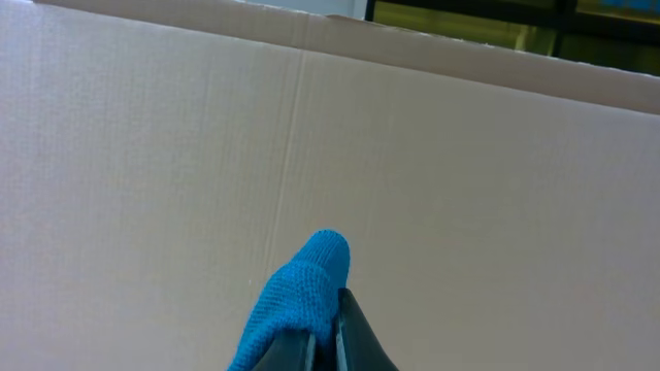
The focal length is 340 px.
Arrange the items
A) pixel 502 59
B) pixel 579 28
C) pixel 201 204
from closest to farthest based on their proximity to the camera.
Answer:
pixel 502 59 → pixel 201 204 → pixel 579 28

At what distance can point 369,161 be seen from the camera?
1.125ft

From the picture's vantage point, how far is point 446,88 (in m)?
0.328

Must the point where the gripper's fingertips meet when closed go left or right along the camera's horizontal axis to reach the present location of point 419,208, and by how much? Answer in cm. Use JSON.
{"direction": "right", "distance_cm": 9.3}

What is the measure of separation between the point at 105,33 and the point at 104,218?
0.193 m

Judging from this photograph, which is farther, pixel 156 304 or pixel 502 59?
pixel 156 304

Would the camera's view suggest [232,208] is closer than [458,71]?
No

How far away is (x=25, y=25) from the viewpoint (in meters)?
0.334

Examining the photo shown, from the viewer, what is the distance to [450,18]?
2.004m

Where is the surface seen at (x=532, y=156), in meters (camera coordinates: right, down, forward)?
(0.203, -0.030, 0.334)

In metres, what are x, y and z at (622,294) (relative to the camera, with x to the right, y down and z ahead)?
(0.312, 0.116, 0.355)

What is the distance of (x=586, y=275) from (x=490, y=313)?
10.7 cm

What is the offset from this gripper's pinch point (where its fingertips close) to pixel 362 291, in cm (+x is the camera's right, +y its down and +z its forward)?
(3.6, 8.1, 27.2)

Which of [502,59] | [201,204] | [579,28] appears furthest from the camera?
[579,28]

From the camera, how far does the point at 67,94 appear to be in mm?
343

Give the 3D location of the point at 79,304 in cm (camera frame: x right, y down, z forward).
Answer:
(-29.0, 13.7, 38.2)

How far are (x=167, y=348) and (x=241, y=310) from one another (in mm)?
104

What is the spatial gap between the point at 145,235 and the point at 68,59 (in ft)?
0.645

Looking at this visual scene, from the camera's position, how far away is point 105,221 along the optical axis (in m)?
0.364

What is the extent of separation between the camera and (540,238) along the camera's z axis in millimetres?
348

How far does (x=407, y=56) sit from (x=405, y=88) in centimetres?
3.0

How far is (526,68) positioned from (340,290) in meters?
0.328

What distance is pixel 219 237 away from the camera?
363 mm

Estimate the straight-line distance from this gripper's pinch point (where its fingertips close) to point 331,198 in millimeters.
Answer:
257

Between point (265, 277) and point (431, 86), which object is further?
point (265, 277)

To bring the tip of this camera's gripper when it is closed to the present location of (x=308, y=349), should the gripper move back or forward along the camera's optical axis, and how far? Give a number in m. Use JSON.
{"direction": "back", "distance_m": 0.033}

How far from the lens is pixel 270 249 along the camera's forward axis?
0.363 metres
